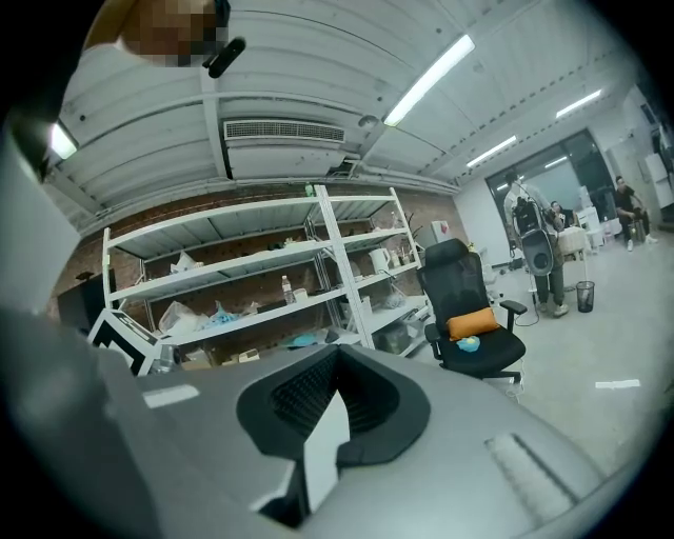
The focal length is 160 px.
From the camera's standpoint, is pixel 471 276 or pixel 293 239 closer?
pixel 471 276

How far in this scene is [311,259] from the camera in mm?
1827

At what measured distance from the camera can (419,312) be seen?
157.1 centimetres

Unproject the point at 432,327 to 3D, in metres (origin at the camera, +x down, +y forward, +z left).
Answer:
(0.382, 0.887, -0.590)

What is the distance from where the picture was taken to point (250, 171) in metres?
1.500

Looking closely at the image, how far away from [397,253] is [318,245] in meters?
1.055

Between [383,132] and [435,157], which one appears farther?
[435,157]

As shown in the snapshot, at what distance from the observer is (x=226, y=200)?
5.240ft

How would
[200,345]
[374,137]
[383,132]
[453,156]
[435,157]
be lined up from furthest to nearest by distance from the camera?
[435,157]
[453,156]
[374,137]
[383,132]
[200,345]

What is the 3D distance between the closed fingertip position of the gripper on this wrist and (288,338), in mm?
1758

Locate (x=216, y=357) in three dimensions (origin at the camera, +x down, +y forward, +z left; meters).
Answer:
(0.662, 0.907, 0.900)

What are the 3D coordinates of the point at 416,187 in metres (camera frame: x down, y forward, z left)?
(-1.678, 2.953, -1.632)

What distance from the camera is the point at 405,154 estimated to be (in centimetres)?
233.0

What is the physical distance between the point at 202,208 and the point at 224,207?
35.55 inches

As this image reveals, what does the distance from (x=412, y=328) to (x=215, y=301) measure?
207.5 centimetres

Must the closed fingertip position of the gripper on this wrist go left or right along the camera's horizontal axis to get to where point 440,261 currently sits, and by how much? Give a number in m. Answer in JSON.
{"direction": "right", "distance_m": 0.802}

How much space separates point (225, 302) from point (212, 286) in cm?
22.1

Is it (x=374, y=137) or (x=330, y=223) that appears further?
(x=374, y=137)

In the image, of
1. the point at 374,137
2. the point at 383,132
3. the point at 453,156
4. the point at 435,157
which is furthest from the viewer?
the point at 435,157

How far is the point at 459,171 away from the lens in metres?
3.117

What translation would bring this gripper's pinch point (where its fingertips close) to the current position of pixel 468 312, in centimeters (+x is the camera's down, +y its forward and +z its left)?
(27.3, 84.7, -95.1)

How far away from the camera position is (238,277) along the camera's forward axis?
1.506 metres

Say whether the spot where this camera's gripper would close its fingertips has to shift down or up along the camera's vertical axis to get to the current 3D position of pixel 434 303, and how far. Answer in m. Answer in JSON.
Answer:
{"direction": "down", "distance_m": 0.221}

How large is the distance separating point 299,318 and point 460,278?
159.2 cm

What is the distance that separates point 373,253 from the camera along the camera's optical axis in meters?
1.656

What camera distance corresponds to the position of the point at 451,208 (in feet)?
12.172

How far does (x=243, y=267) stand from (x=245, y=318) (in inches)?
18.82
